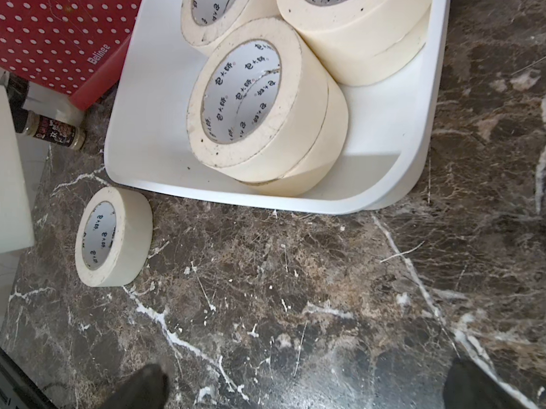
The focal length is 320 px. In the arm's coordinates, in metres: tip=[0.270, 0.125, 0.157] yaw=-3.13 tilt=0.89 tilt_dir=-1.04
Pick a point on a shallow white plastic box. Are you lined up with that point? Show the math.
Shallow white plastic box: pixel (152, 160)
Going straight down, the gripper lands at: (424, 332)
Error right in the image ≈ -0.295 m
Error up in the image ≈ 0.164 m
Image right, in the arm's axes = (cos(yaw), sin(yaw)) = (cos(-3.13), sin(-3.13)) = (-1.000, -0.012)
Image up, in the arm's axes = (-sin(yaw), cos(yaw)) = (0.012, -1.000)
Move = error right × image right + error up × image up = -0.295 × (-1.000, -0.012) + 0.164 × (0.012, -1.000) = (0.297, -0.160) m
Target = tip + move = (0.270, 0.125) + (0.297, -0.160) = (0.567, -0.035) m
Distance to move = √(0.297² + (-0.160)²) = 0.337 m
Lined up (within 0.02 m)? 0.337 ≥ 0.02, so no
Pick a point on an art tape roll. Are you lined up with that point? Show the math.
Art tape roll: pixel (116, 220)
Going straight down, the gripper lands at: (424, 332)
Error right in the image ≈ -0.339 m
Error up in the image ≈ 0.099 m
Image right, in the arm's axes = (cos(yaw), sin(yaw)) = (cos(-3.13), sin(-3.13)) = (-1.000, -0.012)
Image up, in the arm's axes = (-sin(yaw), cos(yaw)) = (0.012, -1.000)
Move = error right × image right + error up × image up = -0.339 × (-1.000, -0.012) + 0.099 × (0.012, -1.000) = (0.340, -0.095) m
Target = tip + move = (0.270, 0.125) + (0.340, -0.095) = (0.610, 0.030) m
Distance to move = √(0.340² + (-0.095)²) = 0.353 m
Lined up (within 0.02 m)? 0.353 ≥ 0.02, so no
